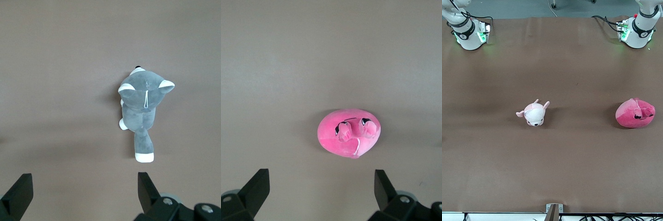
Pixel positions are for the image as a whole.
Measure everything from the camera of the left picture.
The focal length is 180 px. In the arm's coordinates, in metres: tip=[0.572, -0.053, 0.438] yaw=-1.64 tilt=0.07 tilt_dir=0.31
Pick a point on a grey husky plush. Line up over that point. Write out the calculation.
Grey husky plush: pixel (142, 112)
Spot straight below the gripper: (96, 121)
Offset right in the image ≈ 0.131 m
Offset up in the image ≈ 0.034 m
Image right, in the arm's axes = (cos(yaw), sin(yaw)) = (cos(-1.64), sin(-1.64)) = (-0.069, -0.998)
Image up, in the arm's axes = (-sin(yaw), cos(yaw)) = (0.998, -0.069)
Move = offset right × image right + offset up × image up = 0.131 × (-0.069, -0.998) + 0.034 × (0.998, -0.069) = (0.025, -0.133) m
Goal = tip + move = (0.572, -0.053) + (0.025, -0.133) = (0.597, -0.186) m
Length of the move = √(0.025² + (-0.133)²) = 0.135 m
Lined up before moving (within 0.02 m)? 0.135 ≥ 0.02, so no
